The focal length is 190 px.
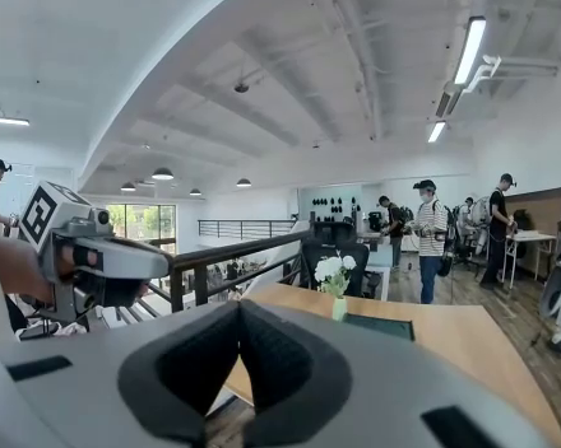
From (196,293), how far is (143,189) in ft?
21.039

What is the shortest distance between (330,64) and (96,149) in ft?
12.551

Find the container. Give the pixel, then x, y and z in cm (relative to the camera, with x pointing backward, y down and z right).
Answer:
[378,326], at (-62.4, 35.5, 34.8)

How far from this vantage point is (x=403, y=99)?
3.362 meters

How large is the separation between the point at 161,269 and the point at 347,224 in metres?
1.297

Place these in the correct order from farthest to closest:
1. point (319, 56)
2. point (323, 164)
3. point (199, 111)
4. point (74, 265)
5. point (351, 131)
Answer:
point (323, 164) > point (351, 131) > point (199, 111) > point (319, 56) > point (74, 265)

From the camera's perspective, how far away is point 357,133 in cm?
536.0

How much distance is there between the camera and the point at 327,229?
1346mm

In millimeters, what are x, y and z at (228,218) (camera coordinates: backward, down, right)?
(-6681, -195, -1836)

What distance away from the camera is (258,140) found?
557.4 cm

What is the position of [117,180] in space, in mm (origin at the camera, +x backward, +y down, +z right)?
(-4863, -1423, -5372)

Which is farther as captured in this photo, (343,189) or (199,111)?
(343,189)

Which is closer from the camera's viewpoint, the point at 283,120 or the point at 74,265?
the point at 74,265

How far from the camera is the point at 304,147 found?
20.421 ft

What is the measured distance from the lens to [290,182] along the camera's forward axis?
635.5 centimetres

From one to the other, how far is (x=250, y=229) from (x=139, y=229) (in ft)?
12.788

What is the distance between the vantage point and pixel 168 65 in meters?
0.807

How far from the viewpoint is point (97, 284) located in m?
0.162
